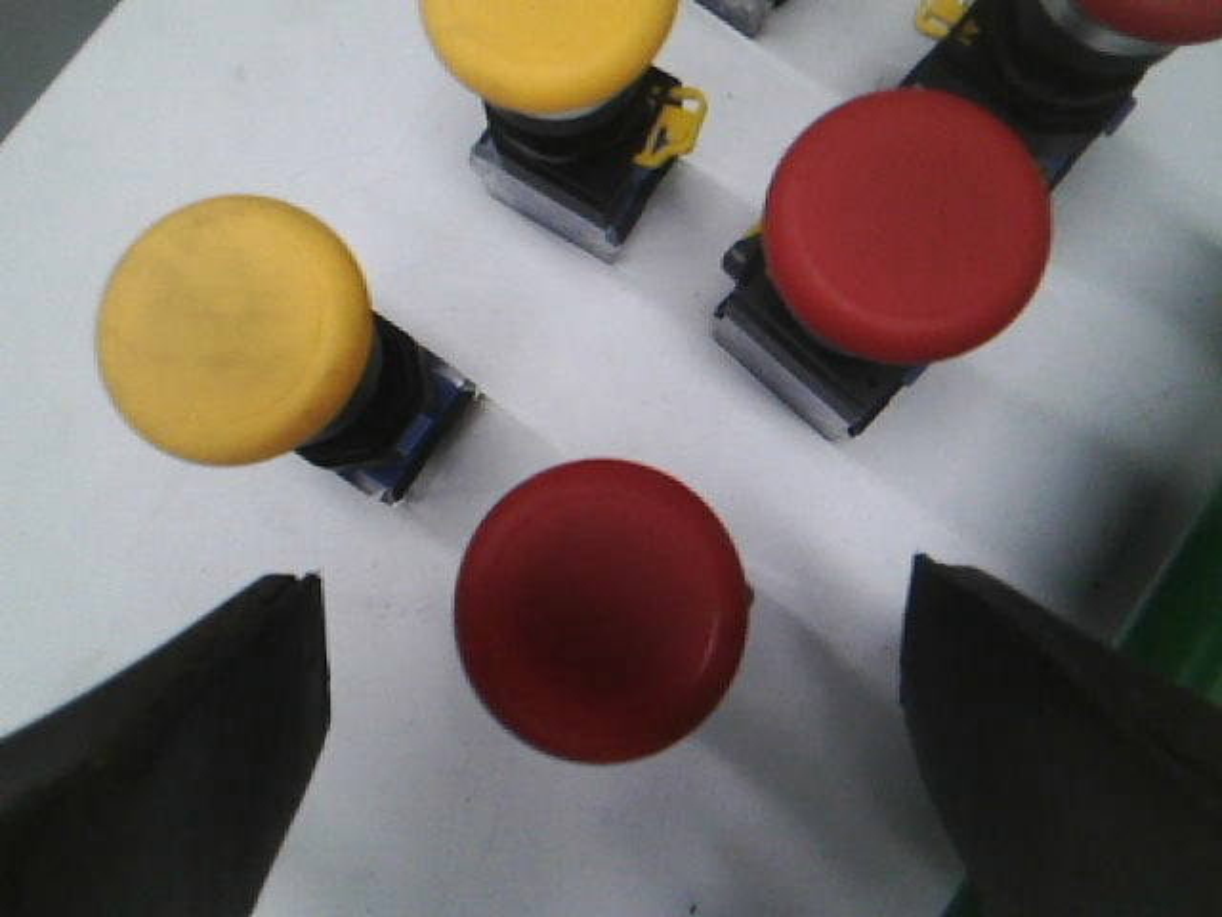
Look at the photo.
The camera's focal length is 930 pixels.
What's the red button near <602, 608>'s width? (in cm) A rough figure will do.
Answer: Just about 4 centimetres.
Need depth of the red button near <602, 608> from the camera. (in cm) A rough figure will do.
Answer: Close to 12 centimetres.
